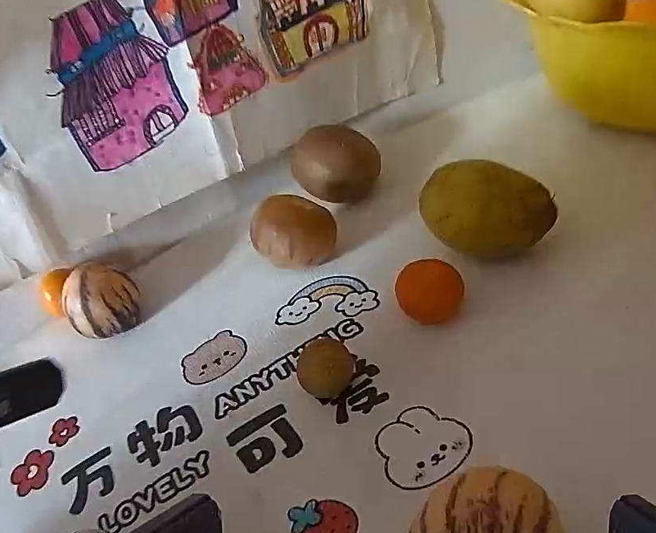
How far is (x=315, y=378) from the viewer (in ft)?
0.896

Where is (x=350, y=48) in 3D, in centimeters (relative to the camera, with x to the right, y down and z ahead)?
(1.2, -15.9, 41.9)

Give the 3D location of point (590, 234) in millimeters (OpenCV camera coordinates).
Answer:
(148, -21, 320)

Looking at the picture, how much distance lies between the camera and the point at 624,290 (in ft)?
0.918

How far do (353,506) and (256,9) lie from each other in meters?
0.312

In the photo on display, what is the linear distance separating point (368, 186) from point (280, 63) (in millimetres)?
106

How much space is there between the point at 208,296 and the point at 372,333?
0.391 feet

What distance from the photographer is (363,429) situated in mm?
262

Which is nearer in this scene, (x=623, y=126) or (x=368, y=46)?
(x=623, y=126)

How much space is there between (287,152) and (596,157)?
218mm

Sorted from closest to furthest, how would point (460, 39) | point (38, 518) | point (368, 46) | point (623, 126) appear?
point (38, 518) → point (623, 126) → point (368, 46) → point (460, 39)

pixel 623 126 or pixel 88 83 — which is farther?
pixel 623 126

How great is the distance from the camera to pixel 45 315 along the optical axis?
1.324 feet

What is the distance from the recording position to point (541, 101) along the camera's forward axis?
45.5cm

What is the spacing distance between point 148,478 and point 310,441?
84 millimetres

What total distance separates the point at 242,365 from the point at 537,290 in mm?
160

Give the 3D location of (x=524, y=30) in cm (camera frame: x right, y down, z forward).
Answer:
(16.2, -21.1, 47.7)

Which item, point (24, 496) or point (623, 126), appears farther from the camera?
point (623, 126)

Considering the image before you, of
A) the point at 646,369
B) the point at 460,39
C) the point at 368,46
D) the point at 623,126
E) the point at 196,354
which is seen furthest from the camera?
the point at 460,39

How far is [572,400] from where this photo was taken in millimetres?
240

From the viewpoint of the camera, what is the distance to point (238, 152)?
412 mm

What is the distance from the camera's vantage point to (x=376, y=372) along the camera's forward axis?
28.6cm

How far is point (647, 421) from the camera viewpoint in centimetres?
21.9
